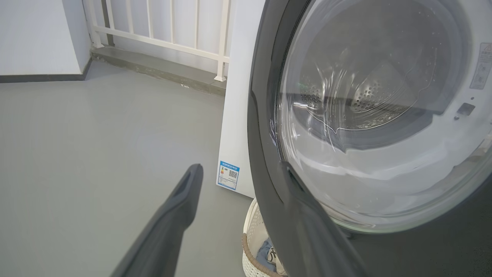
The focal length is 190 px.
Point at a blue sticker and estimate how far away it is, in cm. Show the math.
Position in the image: (229, 175)
Opposite edges: (218, 173), (238, 177)
Apparent span = sqrt((238 - 218)^2 + (177 - 173)^2) = 20 px
Real span ≈ 6.5 cm
Distance = focal length * real span / apparent span = 190 * 6.5 / 20 = 61.8 cm
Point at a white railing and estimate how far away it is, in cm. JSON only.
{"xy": [161, 42], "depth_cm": 119.2}
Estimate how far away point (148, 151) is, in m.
0.712
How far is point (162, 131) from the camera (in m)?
0.826
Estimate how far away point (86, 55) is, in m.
1.110
